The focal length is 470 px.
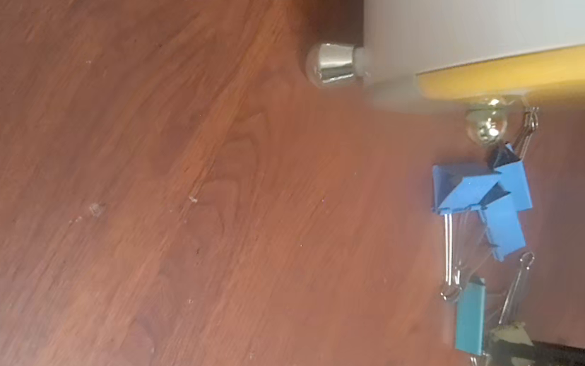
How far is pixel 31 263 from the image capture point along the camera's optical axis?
18.3 cm

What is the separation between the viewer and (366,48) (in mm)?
215

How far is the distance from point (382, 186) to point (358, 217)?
2.6 centimetres

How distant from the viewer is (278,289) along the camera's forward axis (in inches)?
10.17

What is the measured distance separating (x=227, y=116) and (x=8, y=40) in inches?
3.72

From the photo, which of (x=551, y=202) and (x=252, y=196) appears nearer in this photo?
(x=252, y=196)

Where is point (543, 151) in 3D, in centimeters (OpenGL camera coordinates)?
(22.2, 2.6, -42.4)

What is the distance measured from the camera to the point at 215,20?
0.221 metres

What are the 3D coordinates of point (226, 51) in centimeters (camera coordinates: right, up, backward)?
(-3.2, 5.8, -22.6)

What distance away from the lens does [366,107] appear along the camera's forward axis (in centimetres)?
28.6

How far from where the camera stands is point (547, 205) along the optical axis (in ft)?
1.433

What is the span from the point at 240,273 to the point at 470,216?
0.202 meters

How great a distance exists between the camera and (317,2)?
25.7 cm

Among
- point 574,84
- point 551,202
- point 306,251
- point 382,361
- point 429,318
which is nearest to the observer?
point 574,84

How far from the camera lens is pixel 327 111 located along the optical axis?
26.8 centimetres

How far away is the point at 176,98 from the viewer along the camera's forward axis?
0.213 metres

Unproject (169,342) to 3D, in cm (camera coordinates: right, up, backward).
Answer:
(-5.7, -7.0, -22.1)

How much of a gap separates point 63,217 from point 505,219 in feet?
1.038

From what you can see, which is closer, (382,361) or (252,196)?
(252,196)

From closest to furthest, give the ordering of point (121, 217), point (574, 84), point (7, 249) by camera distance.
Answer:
1. point (574, 84)
2. point (7, 249)
3. point (121, 217)

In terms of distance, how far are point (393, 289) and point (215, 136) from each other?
0.163m

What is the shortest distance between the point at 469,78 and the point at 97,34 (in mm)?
142

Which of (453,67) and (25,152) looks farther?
(25,152)
